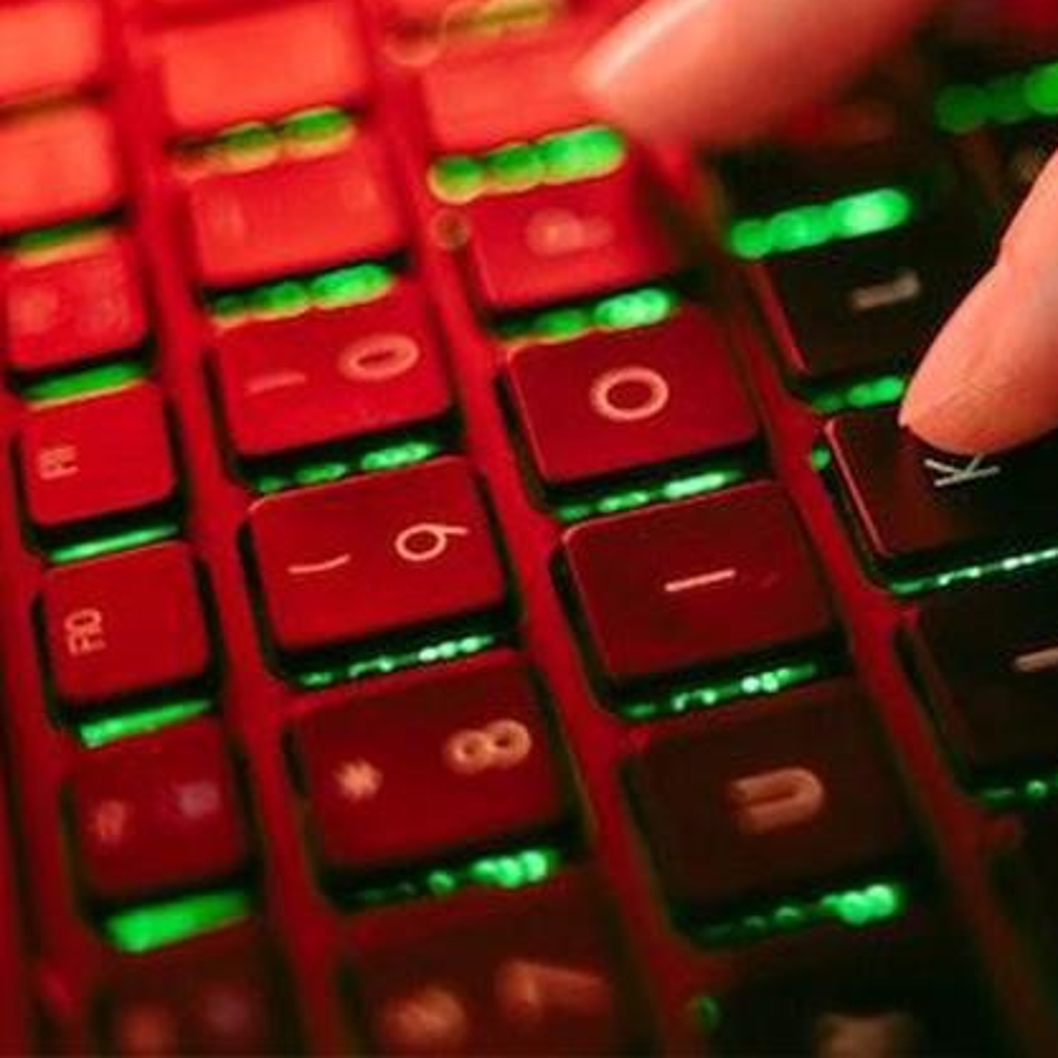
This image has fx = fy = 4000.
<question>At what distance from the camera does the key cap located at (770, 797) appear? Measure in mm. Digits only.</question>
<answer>219</answer>
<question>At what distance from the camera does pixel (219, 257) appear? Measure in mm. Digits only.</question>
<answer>252</answer>
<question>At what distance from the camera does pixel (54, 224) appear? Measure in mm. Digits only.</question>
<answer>257</answer>
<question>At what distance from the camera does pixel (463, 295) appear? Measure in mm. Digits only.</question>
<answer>252</answer>
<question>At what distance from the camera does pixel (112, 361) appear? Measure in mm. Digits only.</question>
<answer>246</answer>
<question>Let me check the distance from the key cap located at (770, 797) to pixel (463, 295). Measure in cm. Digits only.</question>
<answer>4.8</answer>
